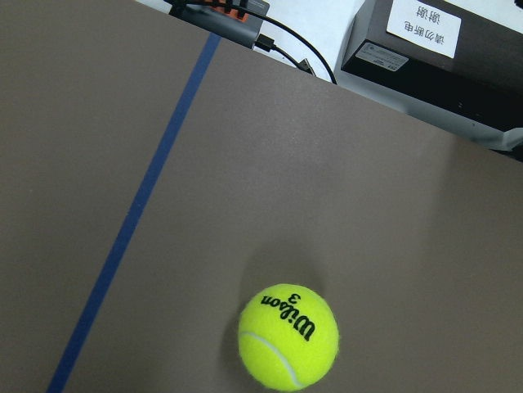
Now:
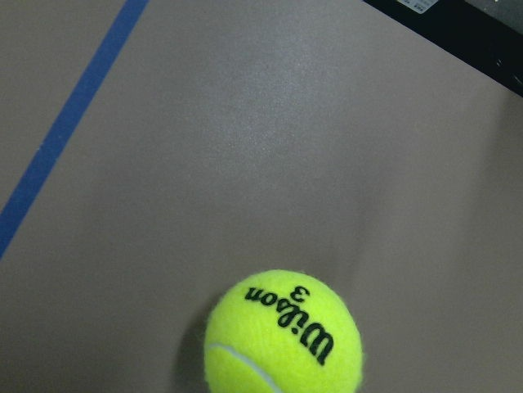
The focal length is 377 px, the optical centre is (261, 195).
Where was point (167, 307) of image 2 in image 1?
[213, 311]
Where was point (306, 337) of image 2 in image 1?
[297, 324]
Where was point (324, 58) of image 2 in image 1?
[310, 131]
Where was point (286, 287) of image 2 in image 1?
[286, 295]
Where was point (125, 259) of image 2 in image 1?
[185, 281]
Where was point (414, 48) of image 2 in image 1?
[378, 114]
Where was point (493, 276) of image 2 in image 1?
[450, 279]
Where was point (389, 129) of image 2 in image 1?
[362, 177]
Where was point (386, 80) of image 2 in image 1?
[357, 141]
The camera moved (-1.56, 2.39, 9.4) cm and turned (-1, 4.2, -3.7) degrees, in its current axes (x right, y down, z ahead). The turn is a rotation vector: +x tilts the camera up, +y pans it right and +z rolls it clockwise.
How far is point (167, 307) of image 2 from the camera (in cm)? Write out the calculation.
In image 1: (213, 311)
Lens distortion: small
With the camera's turn undone = (213, 311) rotated by (1, -4.2, 3.7) degrees = (178, 301)
Parallax in x = 178 - 167 = 11 px
Pixels from centre = 178 - 261 = -83 px
Depth = (focal length × move right - pixels from centre × move ahead) / parallax = (377 × (-1.56) - (-83) × 9.4) / 11 = (-588.12 - (-780.2)) / 11 = 192.08 / 11 = 17.5 cm
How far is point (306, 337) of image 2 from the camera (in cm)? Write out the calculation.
In image 1: (297, 324)
Lens distortion: small
With the camera's turn undone = (297, 324) rotated by (1, -4.2, 3.7) degrees = (261, 317)
Parallax in x = 261 - 306 = -45 px
Pixels from centre = 261 - 261 = 0 px
Depth = (focal length × move right - pixels from centre × move ahead) / parallax = (377 × (-1.56) - 0 × 9.4) / (-45) = (-588.12 - 0) / (-45) = -588.12 / (-45) = 13.1 cm
